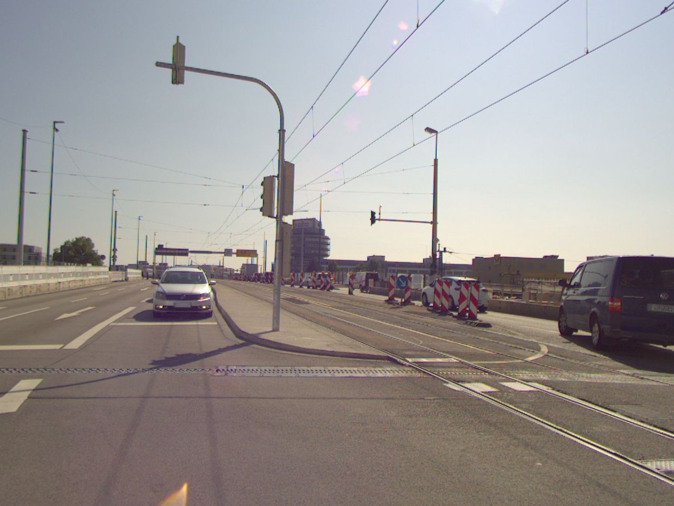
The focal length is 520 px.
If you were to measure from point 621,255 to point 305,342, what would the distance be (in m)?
6.40

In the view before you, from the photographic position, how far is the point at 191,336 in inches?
411

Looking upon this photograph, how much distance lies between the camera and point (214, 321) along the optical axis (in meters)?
13.3

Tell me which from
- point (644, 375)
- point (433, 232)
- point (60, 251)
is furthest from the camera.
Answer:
point (60, 251)

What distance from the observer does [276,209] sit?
452 inches

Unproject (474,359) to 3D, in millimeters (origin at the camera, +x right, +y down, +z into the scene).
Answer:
(2171, 1625, 8442)

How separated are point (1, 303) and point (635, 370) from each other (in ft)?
64.2

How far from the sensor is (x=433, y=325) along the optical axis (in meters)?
13.6

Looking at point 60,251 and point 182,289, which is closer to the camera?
point 182,289

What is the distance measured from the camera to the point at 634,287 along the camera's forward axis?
10363 millimetres

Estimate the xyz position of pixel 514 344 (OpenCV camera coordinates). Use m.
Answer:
(3.47, 1.74, 10.55)

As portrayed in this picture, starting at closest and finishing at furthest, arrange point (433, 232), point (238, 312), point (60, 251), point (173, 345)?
point (173, 345), point (238, 312), point (433, 232), point (60, 251)

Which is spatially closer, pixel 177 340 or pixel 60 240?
pixel 177 340

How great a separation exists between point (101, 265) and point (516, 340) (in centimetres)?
4176

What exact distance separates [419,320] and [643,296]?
5.57 metres

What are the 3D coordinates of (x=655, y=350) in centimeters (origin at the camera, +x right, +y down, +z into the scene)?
(638, 188, 1096)

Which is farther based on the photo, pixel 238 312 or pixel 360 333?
pixel 238 312

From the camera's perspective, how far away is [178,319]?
1353 centimetres

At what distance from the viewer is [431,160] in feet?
129

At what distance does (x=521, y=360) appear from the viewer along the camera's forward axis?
8.71 meters

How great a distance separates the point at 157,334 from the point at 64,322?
3.56m

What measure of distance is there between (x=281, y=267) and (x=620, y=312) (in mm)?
6774

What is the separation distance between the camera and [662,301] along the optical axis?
1030 centimetres
